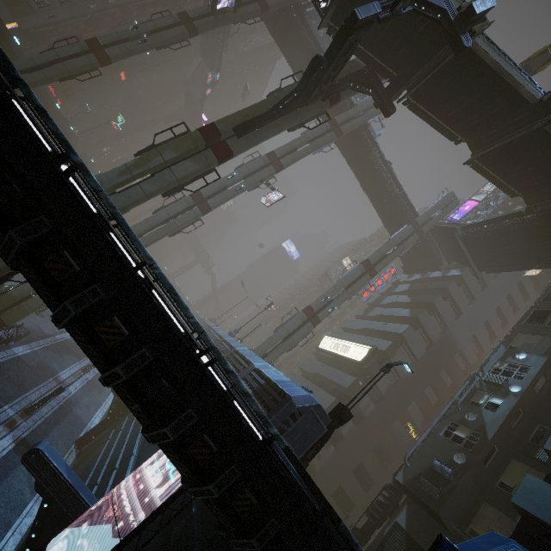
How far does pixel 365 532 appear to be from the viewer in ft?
54.7

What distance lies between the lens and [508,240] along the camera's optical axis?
82.7ft

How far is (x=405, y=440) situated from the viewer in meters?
30.2

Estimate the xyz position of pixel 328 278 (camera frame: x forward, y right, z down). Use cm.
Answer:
(6406, 1231, 70)

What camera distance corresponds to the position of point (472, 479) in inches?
592

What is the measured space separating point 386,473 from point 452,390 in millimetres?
12473

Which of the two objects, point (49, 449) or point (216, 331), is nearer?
point (49, 449)

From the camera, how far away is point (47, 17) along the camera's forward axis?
4019 centimetres

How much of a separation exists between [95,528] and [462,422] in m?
19.9

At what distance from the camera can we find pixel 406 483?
16266 millimetres

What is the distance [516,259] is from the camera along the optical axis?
84.0 feet

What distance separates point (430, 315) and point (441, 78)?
80.9 feet

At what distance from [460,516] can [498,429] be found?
514 centimetres

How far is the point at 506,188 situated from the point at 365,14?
1882 centimetres

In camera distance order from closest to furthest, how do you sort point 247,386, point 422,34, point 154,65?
point 247,386 → point 422,34 → point 154,65

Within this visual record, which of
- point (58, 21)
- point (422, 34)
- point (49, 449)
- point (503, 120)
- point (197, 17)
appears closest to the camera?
point (49, 449)

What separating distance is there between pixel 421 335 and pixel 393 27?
2899cm

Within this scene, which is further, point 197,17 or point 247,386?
point 197,17

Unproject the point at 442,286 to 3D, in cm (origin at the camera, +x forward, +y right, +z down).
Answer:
(3478, 2114, 136)

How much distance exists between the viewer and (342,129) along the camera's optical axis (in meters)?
31.7

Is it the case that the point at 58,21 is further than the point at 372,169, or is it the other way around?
the point at 58,21

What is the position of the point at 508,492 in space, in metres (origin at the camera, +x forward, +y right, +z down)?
(14.50, 12.26, 11.44)

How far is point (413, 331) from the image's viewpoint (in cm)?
3156
